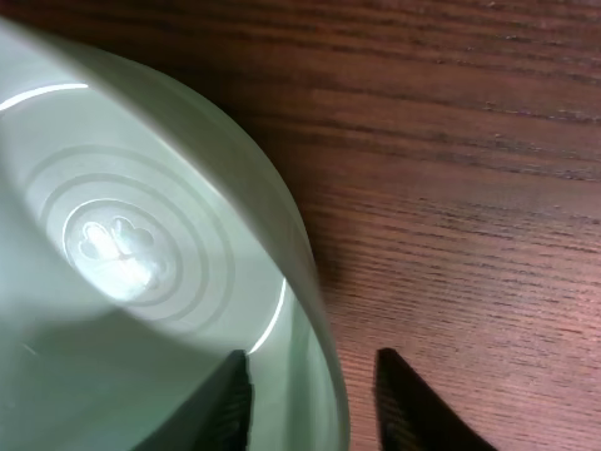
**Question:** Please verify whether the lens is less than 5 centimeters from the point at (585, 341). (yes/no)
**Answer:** No.

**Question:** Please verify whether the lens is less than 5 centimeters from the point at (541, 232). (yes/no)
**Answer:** No.

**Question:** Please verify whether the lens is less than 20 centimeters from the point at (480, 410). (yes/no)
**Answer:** Yes.

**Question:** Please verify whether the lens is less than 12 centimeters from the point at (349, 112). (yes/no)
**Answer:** Yes.

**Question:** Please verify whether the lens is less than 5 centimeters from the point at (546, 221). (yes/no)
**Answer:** No.

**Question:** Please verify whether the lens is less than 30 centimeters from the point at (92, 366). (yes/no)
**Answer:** Yes.

